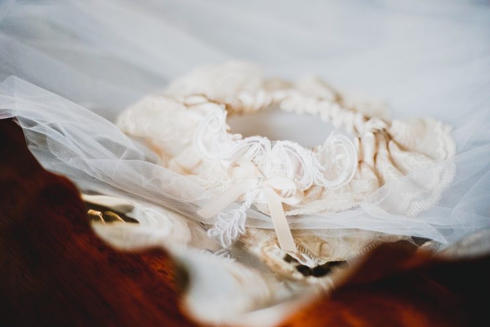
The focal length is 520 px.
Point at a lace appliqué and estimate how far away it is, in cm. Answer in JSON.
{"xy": [268, 171], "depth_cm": 23.0}
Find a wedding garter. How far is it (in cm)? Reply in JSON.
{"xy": [284, 160], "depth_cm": 22.7}
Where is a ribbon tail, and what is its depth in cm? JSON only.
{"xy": [279, 221], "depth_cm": 22.1}
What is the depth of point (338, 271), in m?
0.212
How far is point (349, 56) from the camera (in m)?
0.297
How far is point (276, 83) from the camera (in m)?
0.311
